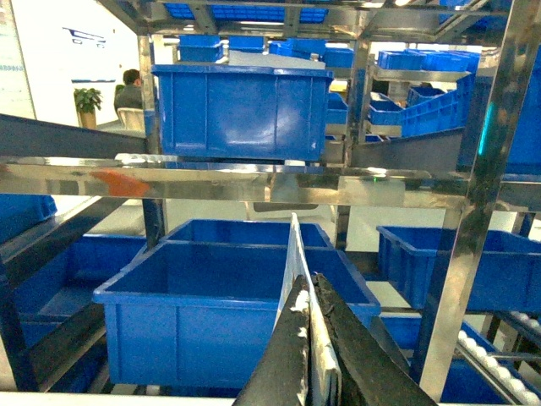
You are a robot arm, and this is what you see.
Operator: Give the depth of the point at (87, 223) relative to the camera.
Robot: 79.8 cm.
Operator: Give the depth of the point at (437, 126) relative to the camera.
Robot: 76.6 cm.
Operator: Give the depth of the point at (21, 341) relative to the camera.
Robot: 52.7 cm.
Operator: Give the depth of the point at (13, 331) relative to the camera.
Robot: 51.1 cm.
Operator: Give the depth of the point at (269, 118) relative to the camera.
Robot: 67.1 cm.
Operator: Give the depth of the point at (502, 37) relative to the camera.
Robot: 34.2 cm.
